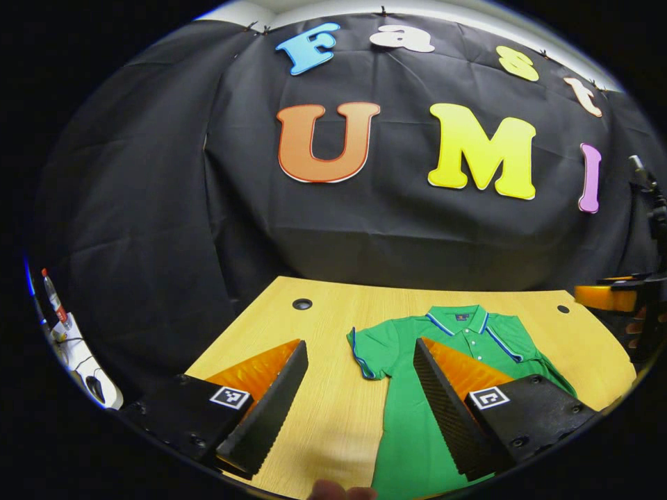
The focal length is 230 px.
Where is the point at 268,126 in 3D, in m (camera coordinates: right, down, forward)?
(-0.104, -0.205, 0.272)

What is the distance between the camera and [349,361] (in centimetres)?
17.6

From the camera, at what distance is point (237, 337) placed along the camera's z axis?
20.5 centimetres

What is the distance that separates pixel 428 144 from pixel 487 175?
9.2 centimetres

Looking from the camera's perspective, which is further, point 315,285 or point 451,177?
point 315,285

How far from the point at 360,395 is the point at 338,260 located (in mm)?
206

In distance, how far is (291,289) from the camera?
0.305 metres

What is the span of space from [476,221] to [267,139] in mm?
320

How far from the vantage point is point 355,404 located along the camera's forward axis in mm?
129

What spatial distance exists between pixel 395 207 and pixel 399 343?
185 millimetres

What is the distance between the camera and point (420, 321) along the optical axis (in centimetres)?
22.0

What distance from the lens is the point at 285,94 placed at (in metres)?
0.255

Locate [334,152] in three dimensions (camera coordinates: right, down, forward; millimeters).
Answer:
(-3, -147, 269)

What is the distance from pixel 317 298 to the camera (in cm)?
28.1

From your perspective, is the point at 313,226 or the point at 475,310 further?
the point at 313,226

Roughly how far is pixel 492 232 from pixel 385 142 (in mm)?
201

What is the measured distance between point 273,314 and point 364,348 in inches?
4.70

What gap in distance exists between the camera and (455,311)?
226 millimetres

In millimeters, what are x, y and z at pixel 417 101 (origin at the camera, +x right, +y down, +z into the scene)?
(103, -232, 220)

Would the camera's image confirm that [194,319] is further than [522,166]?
Yes

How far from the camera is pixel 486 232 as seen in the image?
24.8 centimetres
